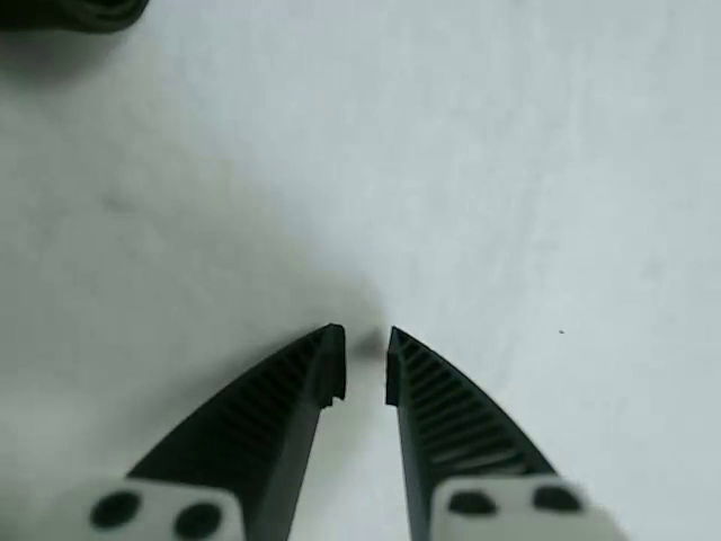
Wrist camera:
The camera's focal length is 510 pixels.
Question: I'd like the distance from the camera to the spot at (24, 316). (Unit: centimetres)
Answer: 11.4

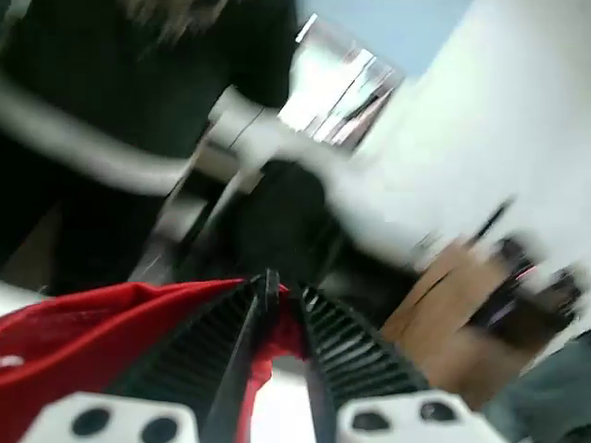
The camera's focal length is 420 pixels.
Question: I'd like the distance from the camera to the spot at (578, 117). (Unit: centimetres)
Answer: 197.2

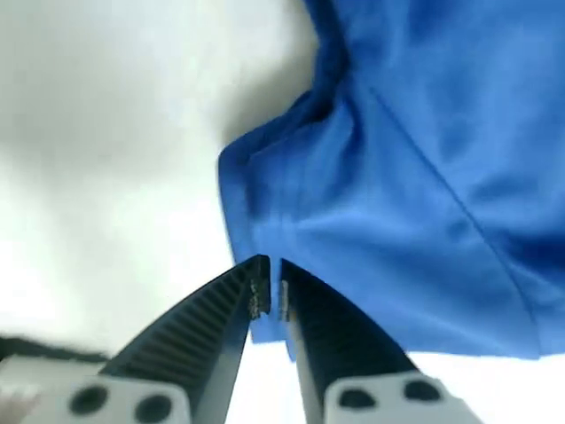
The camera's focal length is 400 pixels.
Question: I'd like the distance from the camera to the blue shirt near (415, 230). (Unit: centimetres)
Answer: 14.8

